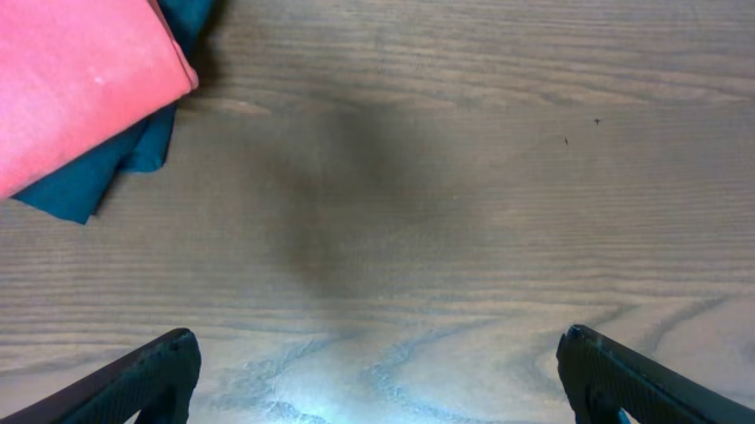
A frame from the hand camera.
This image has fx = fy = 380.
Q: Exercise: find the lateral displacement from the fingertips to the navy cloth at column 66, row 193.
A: left: 20.7 cm
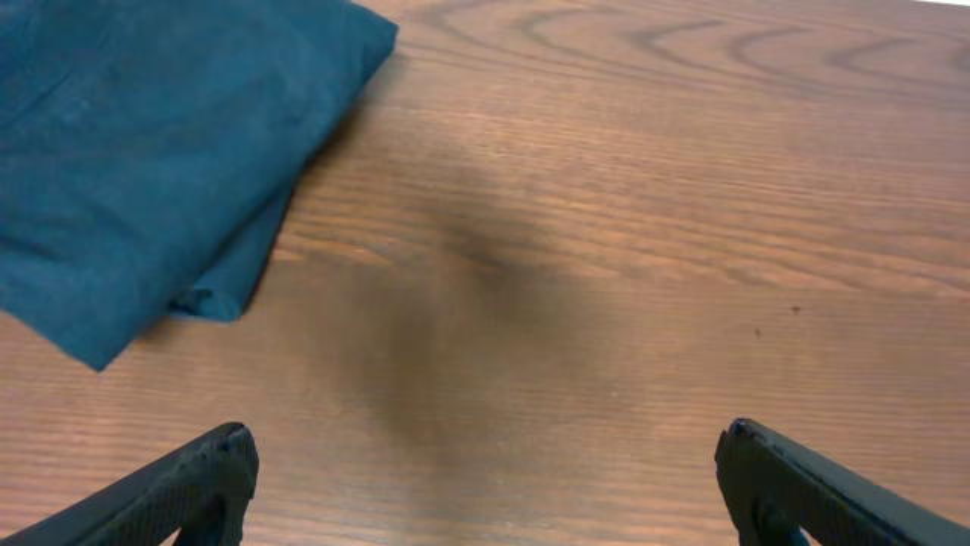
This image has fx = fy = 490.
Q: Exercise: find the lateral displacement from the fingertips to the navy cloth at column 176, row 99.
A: left: 18.1 cm
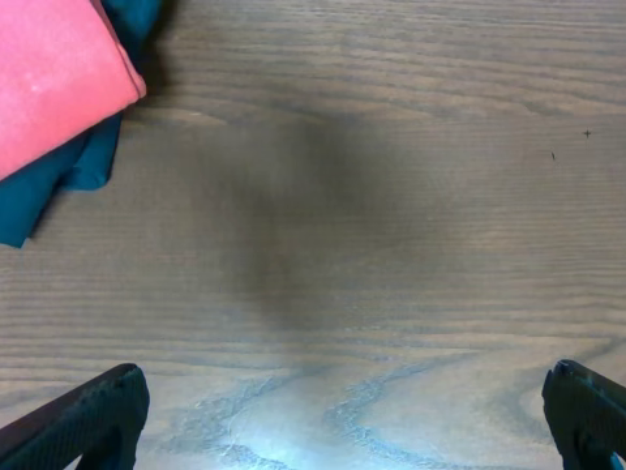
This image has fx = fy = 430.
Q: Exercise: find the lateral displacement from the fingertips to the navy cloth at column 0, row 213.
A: left: 20.7 cm
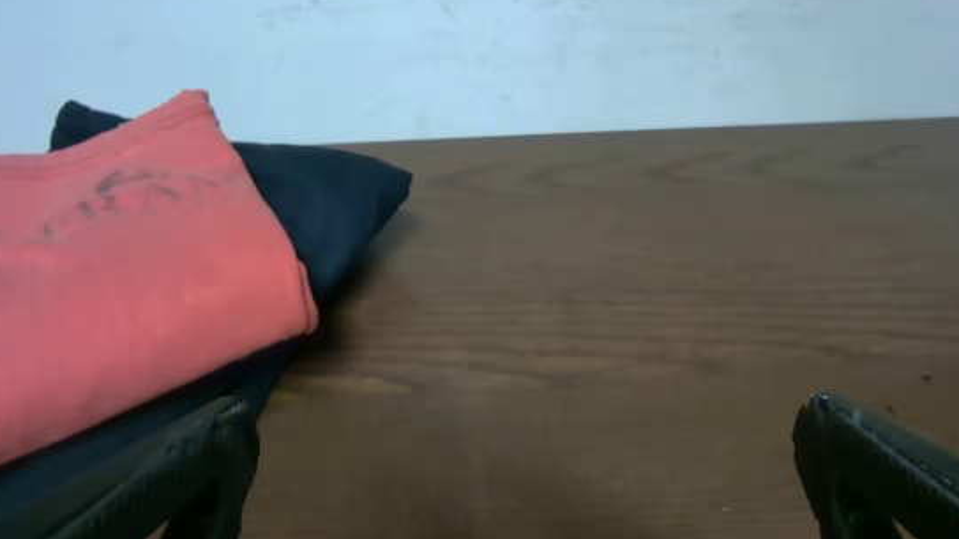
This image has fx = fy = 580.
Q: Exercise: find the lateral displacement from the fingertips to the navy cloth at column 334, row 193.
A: left: 12.1 cm
